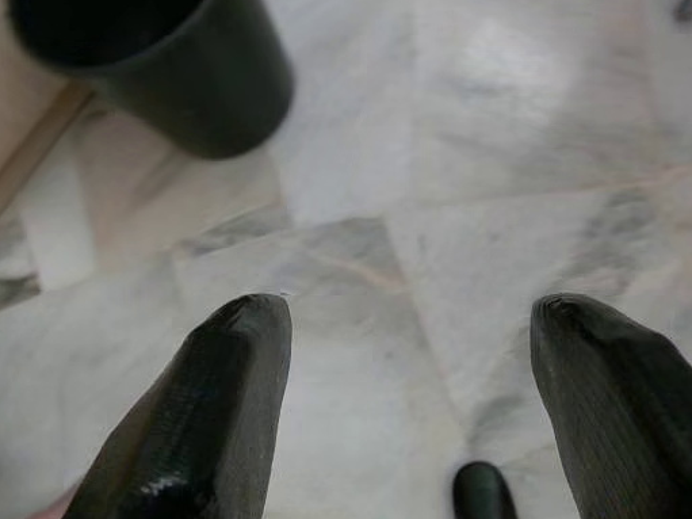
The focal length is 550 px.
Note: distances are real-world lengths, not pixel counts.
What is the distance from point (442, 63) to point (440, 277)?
33.8cm

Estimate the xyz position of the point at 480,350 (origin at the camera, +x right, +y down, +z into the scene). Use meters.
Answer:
(0.170, 0.115, 0.688)

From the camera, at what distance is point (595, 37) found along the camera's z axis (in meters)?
0.808

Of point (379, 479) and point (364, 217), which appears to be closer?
point (379, 479)

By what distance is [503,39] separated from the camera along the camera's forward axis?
0.825 metres

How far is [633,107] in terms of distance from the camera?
774 millimetres

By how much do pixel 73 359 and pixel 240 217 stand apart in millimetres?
342

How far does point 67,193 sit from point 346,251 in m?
0.507

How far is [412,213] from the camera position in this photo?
30.43 inches

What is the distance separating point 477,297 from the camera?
70.9 cm

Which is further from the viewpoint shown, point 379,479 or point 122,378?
point 122,378

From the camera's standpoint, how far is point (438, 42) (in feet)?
2.766

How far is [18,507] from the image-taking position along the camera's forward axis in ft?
2.765

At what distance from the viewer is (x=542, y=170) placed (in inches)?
29.64

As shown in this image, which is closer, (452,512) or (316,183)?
(452,512)

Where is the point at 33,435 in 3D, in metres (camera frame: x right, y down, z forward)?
(-0.482, 0.272, 0.860)

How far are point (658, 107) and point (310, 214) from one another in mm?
526

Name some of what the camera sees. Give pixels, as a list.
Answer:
- bin [149, 44]
